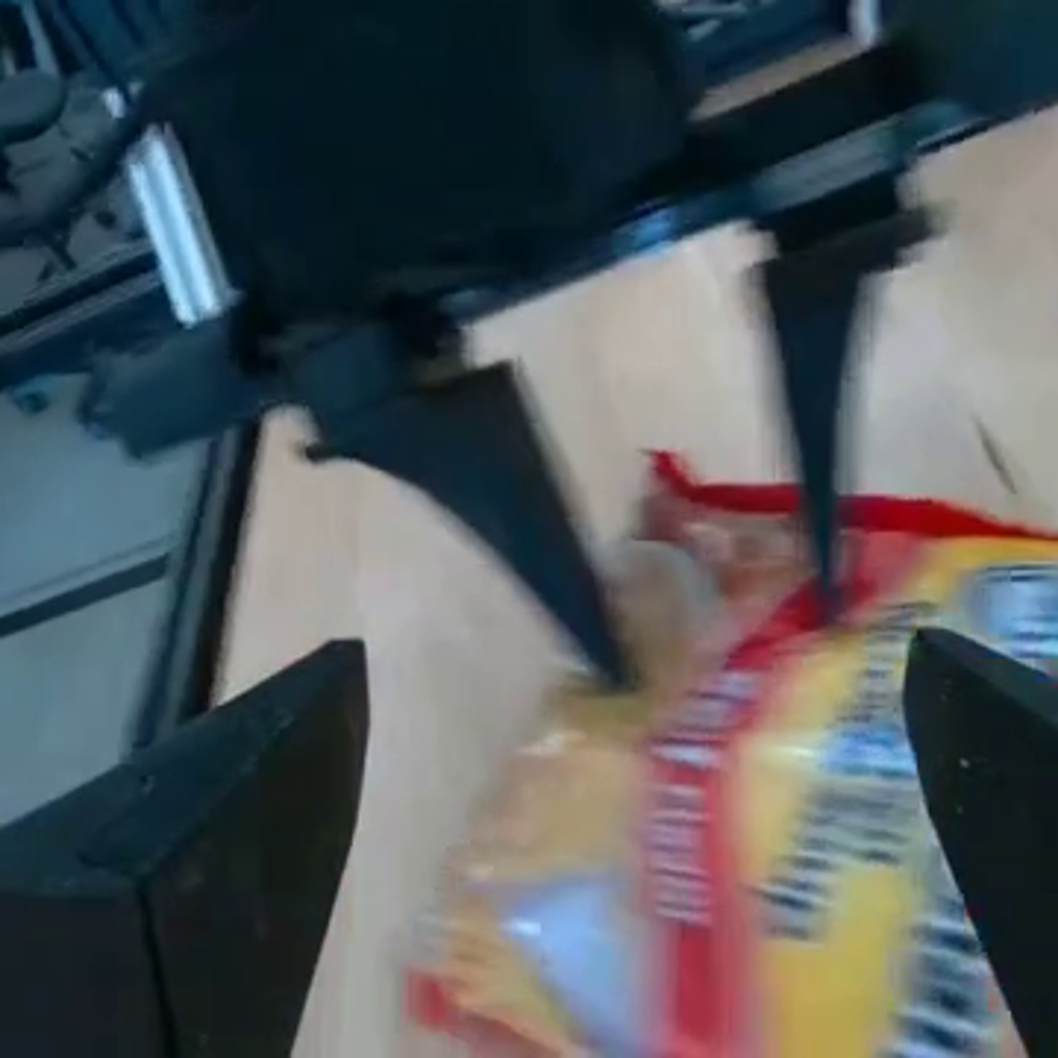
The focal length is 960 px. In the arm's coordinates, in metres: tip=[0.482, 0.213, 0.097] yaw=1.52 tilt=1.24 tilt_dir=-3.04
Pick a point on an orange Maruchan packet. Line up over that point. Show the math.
Orange Maruchan packet: at (700, 906)
Spot straight below the gripper: (783, 959)
Error right in the picture ≈ -0.013 m
Error up in the picture ≈ 0.010 m
Picture right, in the arm's axes = (cos(yaw), sin(yaw)) = (cos(1.52), sin(1.52)) = (0.051, 0.999)
Picture up, in the arm's axes = (-sin(yaw), cos(yaw)) = (-0.999, 0.051)
Move = error right × picture right + error up × picture up = -0.013 × (0.051, 0.999) + 0.010 × (-0.999, 0.051) = (-0.011, -0.012) m
New position = tip + move = (0.482, 0.213) + (-0.011, -0.012) = (0.471, 0.201) m
Length of the move = √((-0.011)² + (-0.012)²) = 0.016 m
Lined up before the move (within 0.02 m)? 0.016 < 0.02, so yes
